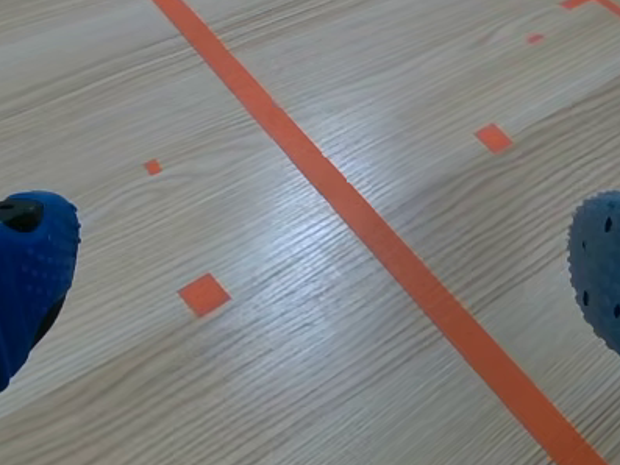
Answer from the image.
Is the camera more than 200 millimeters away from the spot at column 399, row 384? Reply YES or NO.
YES
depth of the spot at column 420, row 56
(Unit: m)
0.438 meters
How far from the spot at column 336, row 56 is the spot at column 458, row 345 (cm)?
22.0 centimeters
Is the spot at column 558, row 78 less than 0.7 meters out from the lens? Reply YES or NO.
YES
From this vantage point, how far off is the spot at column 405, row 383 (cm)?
30.1 centimeters
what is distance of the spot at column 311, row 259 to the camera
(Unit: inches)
13.1 inches
